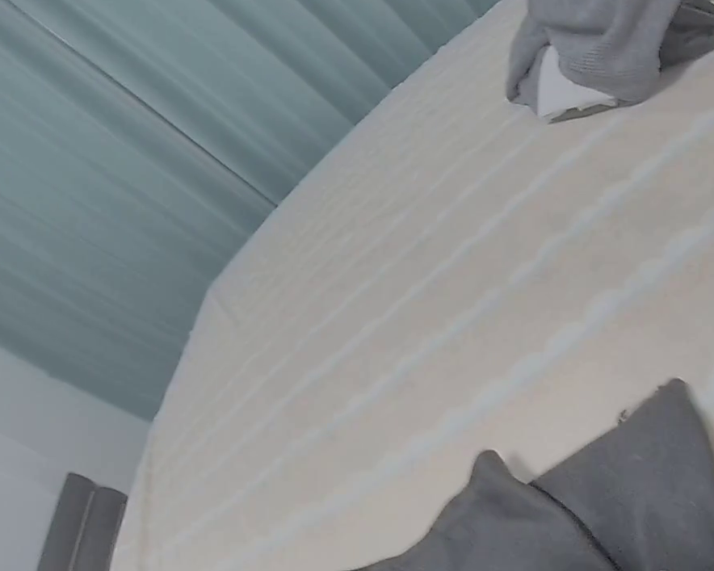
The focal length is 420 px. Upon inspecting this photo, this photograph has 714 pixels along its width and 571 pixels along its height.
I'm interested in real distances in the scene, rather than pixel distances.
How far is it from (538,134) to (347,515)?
377mm

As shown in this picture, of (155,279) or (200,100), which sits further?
(155,279)

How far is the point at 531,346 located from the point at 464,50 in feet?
2.78

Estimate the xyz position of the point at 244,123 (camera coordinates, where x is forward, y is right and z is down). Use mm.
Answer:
(1532, -416, -587)

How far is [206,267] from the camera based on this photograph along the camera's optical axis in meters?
1.87

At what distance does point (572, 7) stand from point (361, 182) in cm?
48.2

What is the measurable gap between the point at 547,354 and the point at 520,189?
178 millimetres

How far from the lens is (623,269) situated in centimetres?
21.1

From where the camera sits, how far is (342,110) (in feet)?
4.91

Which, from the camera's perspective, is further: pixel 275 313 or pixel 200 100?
pixel 200 100

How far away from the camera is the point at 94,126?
153.8 cm

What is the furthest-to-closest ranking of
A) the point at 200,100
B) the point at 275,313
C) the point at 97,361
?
the point at 97,361 > the point at 200,100 > the point at 275,313

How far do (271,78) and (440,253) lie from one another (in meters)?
1.33

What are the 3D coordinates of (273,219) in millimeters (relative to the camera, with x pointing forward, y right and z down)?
(1317, -256, -204)

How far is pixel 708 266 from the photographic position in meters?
0.17

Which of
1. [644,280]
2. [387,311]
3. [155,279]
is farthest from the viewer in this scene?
[155,279]

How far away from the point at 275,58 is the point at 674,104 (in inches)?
55.83

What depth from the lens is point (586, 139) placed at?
31.6 cm

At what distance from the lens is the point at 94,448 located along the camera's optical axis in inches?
84.86

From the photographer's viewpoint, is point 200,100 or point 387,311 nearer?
point 387,311

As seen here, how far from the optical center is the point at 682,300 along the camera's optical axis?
0.17 meters

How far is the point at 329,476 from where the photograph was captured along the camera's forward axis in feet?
1.02

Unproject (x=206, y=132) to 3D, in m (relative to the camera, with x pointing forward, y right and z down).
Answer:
(1.554, -0.563, -0.573)
